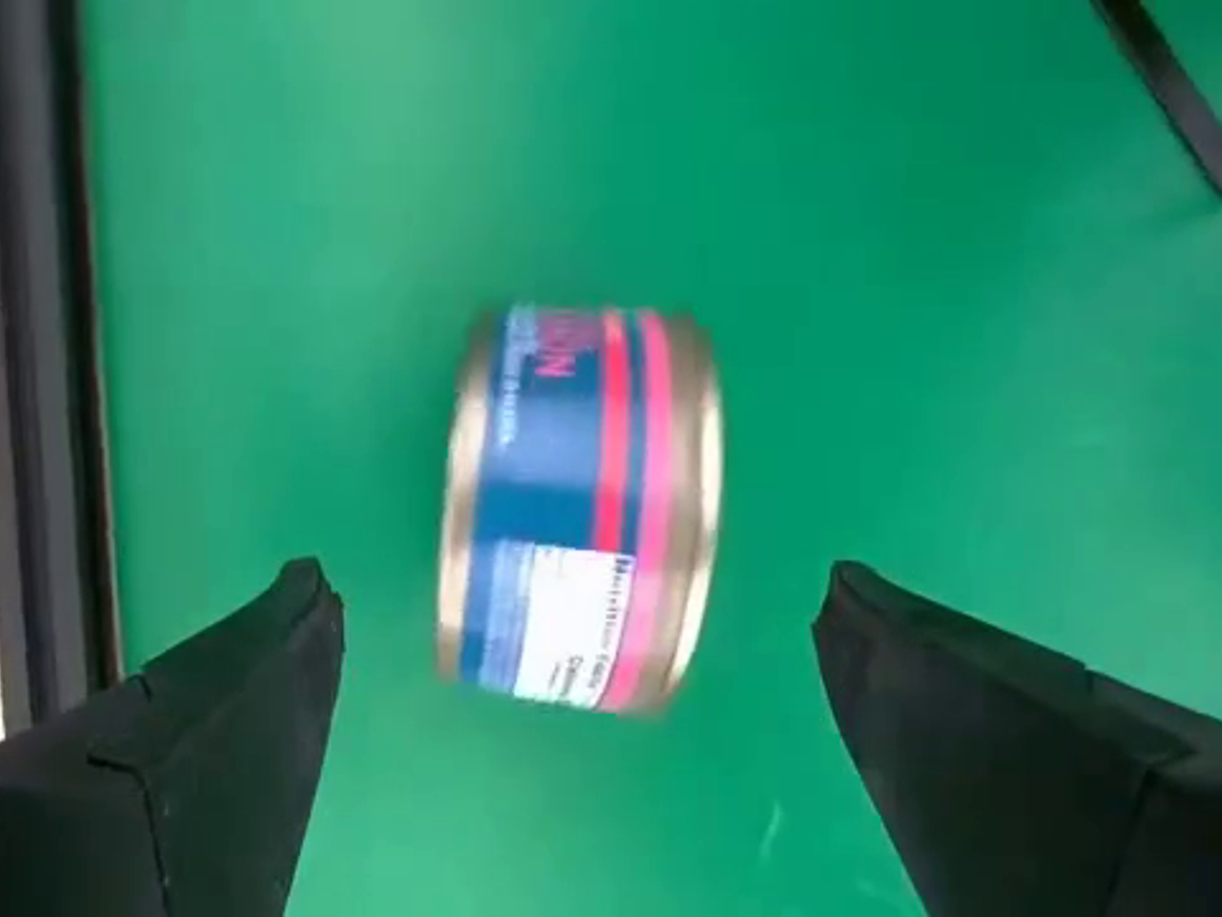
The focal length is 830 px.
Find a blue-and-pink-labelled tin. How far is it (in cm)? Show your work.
Position in the image: (576, 505)
Edge pixels: (446, 493), (715, 519)
Span in pixels = √((715 − 446)² + (519 − 493)²) = 270 px
Real span ≈ 4.6 cm
Depth = focal length × real span ÷ span in pixels = 830 × 4.6 ÷ 270 = 14.1 cm
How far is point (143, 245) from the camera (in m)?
0.20
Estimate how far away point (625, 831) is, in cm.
22.7
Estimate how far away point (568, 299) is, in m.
0.22
